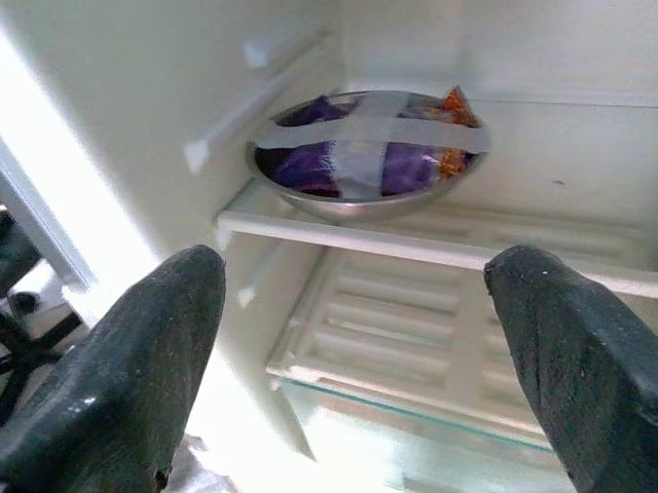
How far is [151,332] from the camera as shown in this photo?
0.065 metres

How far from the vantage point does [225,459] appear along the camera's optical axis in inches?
14.30

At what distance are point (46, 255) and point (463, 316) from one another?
1.054ft

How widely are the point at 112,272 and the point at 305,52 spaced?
0.797 ft

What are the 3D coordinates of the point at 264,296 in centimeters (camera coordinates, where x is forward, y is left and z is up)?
(35.9, 5.5, -4.7)

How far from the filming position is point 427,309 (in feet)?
1.281

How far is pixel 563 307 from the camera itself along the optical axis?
2.76 inches

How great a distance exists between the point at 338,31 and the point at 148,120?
0.255 meters

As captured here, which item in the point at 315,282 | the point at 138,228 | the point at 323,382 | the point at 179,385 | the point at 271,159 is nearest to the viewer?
the point at 179,385

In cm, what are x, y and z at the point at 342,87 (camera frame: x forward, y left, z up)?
(42.4, -1.5, 15.8)

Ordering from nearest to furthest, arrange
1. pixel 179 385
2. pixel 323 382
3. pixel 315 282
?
pixel 179 385
pixel 323 382
pixel 315 282

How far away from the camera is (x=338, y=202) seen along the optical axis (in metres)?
0.235

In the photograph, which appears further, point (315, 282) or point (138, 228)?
point (315, 282)

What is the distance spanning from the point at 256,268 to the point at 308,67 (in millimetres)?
180

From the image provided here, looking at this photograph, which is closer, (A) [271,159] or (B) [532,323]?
(B) [532,323]

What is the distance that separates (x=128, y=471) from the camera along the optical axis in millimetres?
60

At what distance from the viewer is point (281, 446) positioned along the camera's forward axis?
45.7 cm

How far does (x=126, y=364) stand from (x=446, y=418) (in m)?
0.309

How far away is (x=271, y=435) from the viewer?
43.0 centimetres

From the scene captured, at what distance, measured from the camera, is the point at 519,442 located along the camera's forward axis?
0.988 feet

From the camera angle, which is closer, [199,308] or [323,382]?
[199,308]

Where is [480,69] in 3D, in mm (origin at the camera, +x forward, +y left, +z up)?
(377, -139, 158)

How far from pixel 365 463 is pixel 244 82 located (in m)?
0.406
